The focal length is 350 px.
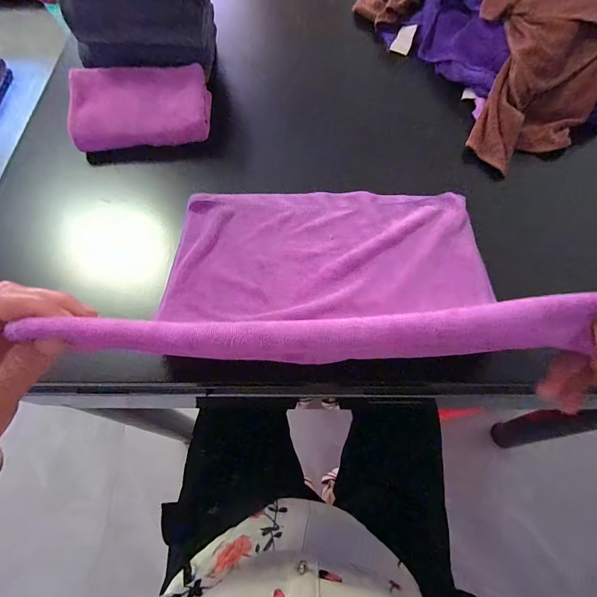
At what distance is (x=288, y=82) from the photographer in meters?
2.28

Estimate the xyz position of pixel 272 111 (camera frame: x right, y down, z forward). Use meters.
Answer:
(-0.167, -1.229, 2.372)

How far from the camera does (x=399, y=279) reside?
372mm

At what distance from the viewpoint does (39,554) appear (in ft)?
2.93

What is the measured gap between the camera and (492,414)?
983mm

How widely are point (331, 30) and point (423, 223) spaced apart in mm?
2254

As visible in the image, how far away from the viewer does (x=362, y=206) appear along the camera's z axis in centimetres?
42.3

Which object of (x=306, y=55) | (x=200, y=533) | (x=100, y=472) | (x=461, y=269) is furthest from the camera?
(x=306, y=55)

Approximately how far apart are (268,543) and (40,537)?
90.6cm

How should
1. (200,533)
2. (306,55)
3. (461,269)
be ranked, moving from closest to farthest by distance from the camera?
(461,269) → (200,533) → (306,55)

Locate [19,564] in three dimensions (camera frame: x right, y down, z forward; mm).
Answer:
(-693, 662, 873)

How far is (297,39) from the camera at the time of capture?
221.3 centimetres

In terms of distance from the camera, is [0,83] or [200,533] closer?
[200,533]

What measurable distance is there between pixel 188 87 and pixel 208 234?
206 mm

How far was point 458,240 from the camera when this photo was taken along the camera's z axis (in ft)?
1.31

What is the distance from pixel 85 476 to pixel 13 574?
241 mm

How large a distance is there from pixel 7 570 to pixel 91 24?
1.18 m

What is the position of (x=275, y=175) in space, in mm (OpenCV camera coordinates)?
(-155, -847, 2471)

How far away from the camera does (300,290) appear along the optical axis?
0.37 m

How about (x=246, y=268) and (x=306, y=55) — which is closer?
(x=246, y=268)

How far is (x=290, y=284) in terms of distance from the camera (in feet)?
1.24

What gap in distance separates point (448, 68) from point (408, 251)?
1.075 feet

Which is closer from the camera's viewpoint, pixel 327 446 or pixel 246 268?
pixel 246 268
